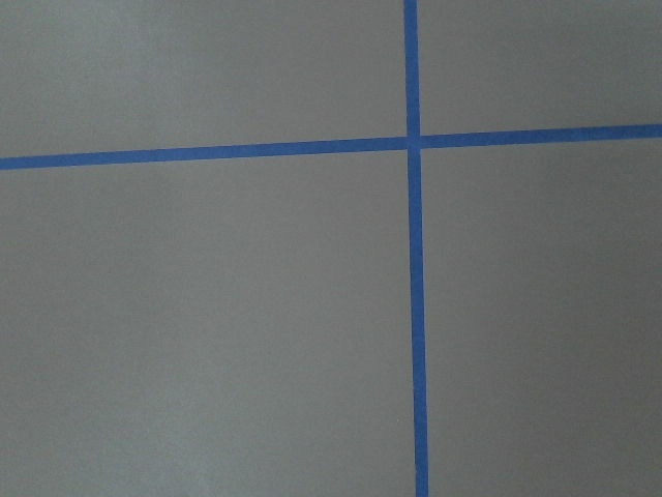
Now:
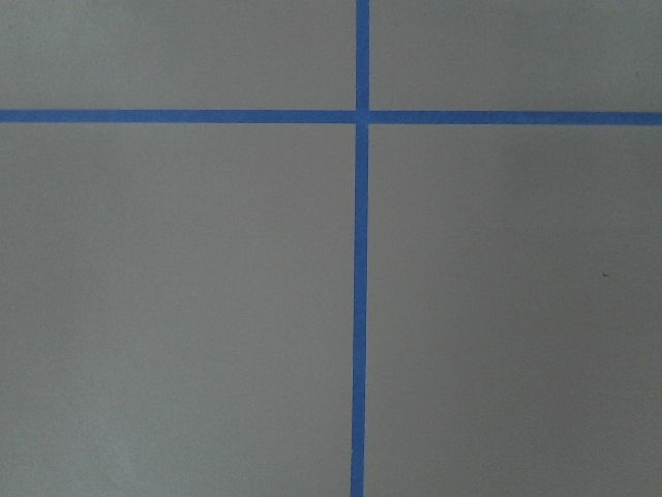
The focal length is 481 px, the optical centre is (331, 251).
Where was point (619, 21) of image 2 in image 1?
out of view
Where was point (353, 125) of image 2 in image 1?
[405, 151]
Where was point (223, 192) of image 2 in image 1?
[283, 220]
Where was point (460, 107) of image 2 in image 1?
[511, 127]
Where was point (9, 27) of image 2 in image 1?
[88, 78]
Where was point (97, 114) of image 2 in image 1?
[167, 153]
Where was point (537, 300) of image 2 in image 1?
[597, 317]
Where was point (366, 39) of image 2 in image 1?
[415, 68]
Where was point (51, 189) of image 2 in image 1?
[128, 224]
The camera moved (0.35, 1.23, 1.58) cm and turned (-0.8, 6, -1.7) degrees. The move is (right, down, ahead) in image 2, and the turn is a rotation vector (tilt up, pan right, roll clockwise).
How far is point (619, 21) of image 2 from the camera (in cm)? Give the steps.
In image 1: out of view, so can't triangulate
Depth by eye ~ 35.3 cm
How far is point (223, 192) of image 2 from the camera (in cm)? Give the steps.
In image 1: (283, 220)
Lens distortion: small
Corrected for the turn = (283, 220) rotated by (0.8, -6, 1.7) degrees = (232, 210)
Parallax in y = 210 - 192 = 18 px
Pixels from centre = 210 - 251 = -41 px
Depth = (focal length * move down - pixels from centre * move ahead) / parallax = (481 * 1.23 - (-41) * 1.58) / 18 = (591.63 - (-64.78)) / 18 = 656.41 / 18 = 36.5 cm
